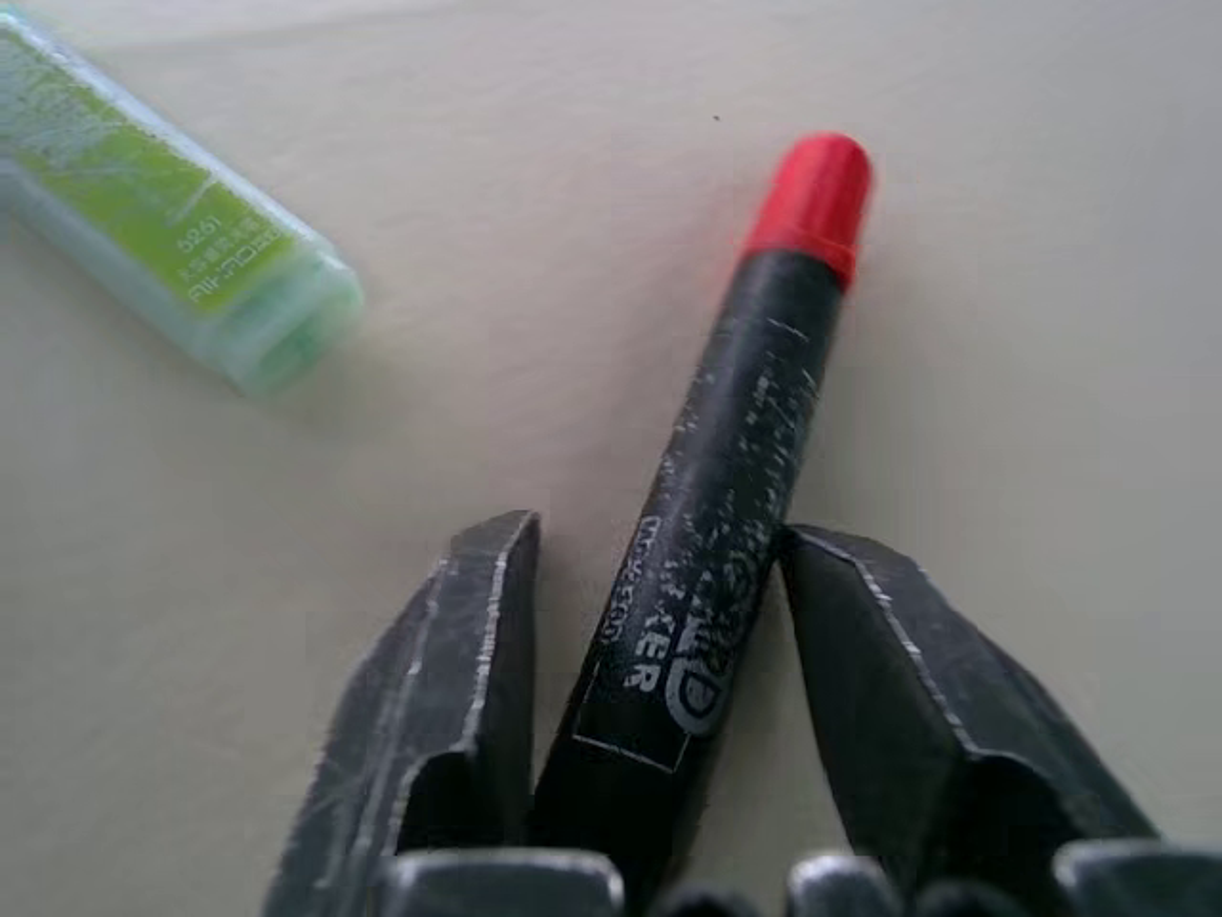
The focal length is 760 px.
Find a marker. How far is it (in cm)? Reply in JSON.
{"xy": [646, 705], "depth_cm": 8.1}
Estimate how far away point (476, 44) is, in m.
0.140
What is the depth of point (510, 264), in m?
0.121
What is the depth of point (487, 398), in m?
0.110
